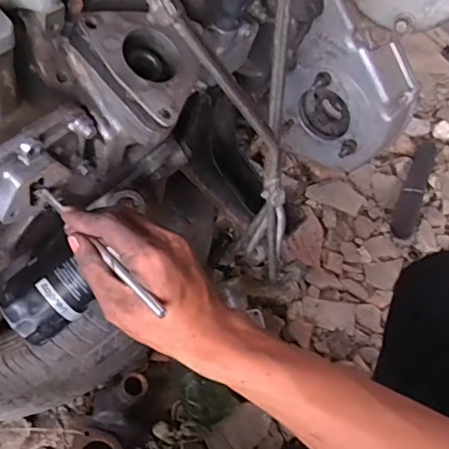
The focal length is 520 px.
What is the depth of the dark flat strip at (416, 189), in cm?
87.2
